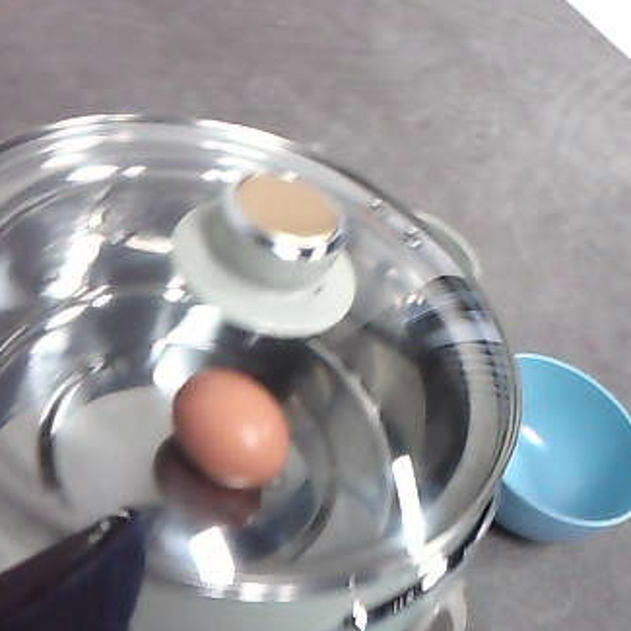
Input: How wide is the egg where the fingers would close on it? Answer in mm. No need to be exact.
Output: 60
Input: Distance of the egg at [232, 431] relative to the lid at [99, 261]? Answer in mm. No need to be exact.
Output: 96
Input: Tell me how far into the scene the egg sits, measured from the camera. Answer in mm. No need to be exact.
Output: 400
